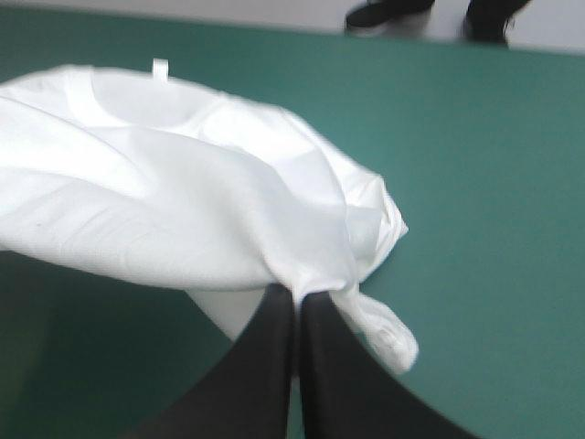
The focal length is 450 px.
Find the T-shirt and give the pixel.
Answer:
[164,201]

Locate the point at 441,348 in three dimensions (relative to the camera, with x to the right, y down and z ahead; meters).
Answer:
(0.120, 0.121, 0.366)

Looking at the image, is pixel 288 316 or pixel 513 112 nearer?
pixel 288 316

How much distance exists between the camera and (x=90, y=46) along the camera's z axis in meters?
0.507

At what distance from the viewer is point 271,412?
0.065 m

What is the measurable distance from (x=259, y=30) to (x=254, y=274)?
421mm

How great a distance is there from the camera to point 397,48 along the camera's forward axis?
1.558 ft

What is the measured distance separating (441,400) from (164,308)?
0.783ft

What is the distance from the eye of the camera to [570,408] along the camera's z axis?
343 mm

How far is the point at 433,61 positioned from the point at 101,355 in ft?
1.371

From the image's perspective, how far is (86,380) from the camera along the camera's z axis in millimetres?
378

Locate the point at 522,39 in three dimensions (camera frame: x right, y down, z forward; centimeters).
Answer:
(67.5, -46.3, 133.2)

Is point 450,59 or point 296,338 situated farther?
point 450,59

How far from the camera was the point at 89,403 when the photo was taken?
372 mm

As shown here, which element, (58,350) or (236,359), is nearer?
(236,359)

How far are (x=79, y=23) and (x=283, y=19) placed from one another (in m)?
1.040

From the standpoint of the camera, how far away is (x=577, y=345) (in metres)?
0.358

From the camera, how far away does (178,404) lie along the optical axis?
0.068 meters
